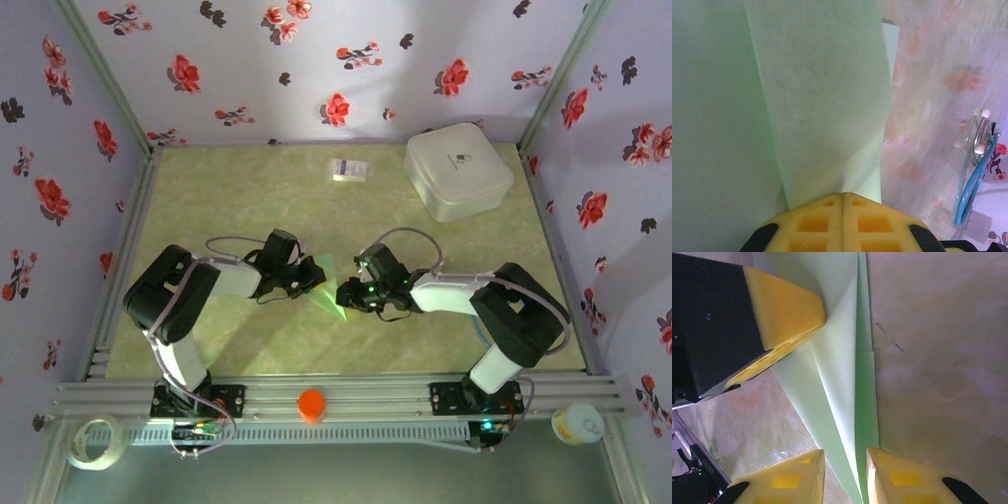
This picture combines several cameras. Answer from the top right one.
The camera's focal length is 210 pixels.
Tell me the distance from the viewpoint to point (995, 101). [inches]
Estimated at 15.3 in.

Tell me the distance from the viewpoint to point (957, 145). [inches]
Estimated at 9.7 in.

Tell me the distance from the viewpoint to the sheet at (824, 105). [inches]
Estimated at 2.8 in.

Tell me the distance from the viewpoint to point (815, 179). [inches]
Estimated at 3.0 in.

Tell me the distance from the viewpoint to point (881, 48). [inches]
Estimated at 3.3 in.

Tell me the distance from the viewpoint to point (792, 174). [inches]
Estimated at 2.7 in.

